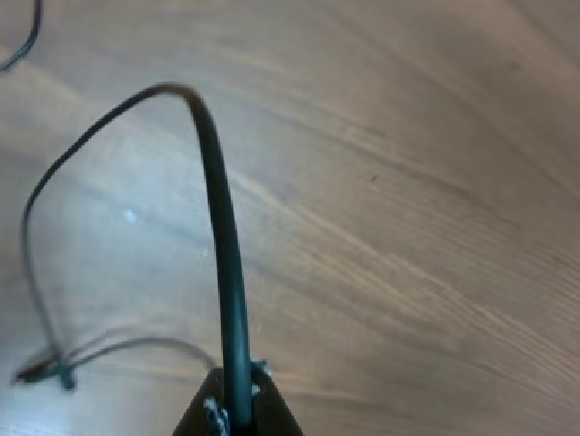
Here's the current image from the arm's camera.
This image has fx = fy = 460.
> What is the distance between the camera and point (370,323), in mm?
539
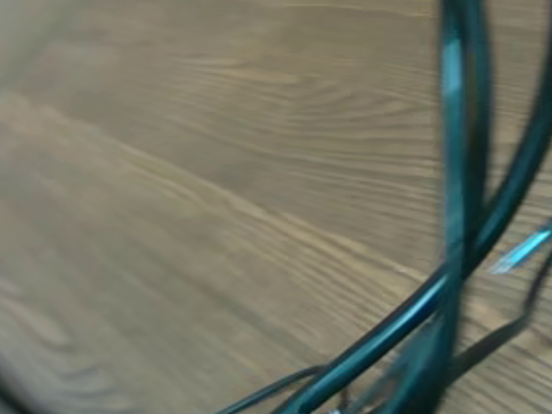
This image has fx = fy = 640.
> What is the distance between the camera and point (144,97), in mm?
671
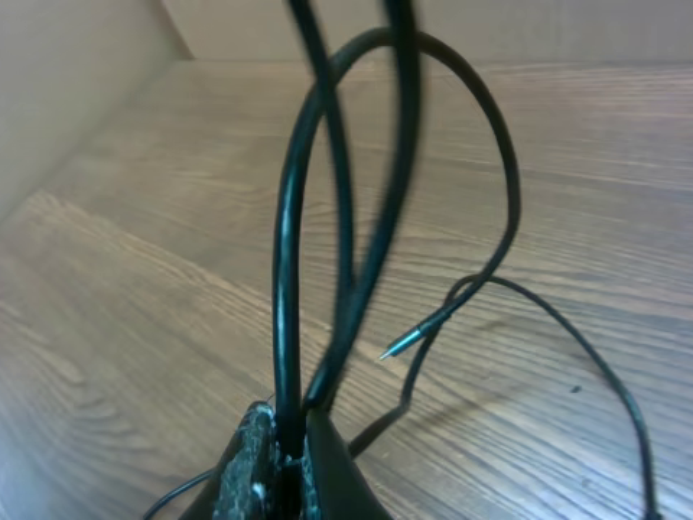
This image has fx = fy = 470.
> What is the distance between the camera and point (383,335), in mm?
380
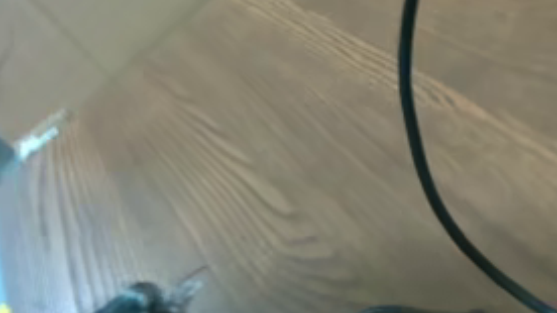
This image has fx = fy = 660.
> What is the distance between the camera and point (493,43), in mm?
538
